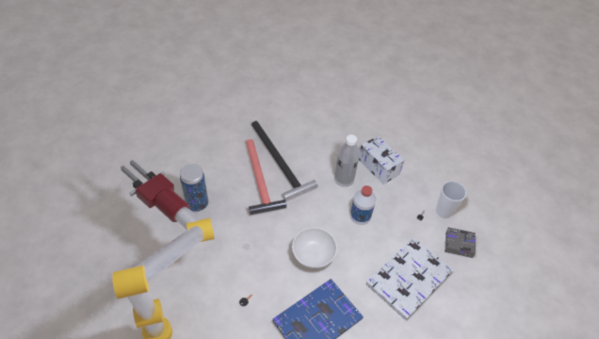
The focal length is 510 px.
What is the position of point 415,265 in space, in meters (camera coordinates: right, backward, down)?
(0.319, -1.408, 0.262)

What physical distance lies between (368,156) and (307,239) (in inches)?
13.25

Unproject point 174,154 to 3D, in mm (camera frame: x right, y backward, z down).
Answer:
(-398, -1632, -46)

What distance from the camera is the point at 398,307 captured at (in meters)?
1.330

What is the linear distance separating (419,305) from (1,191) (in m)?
1.252

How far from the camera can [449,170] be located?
164.1 centimetres

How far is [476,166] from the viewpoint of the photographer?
1658 millimetres

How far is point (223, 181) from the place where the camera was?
1576 mm

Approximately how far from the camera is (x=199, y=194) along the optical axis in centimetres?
143.8

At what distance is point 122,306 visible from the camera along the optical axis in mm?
1315

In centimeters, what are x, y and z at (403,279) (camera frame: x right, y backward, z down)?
(28.0, -138.0, 29.5)

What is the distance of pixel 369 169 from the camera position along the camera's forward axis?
1.622 meters

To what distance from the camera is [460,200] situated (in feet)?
4.729

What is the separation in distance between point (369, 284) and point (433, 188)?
1.324ft

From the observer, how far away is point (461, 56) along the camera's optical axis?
6.536ft

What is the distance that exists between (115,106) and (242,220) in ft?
2.117
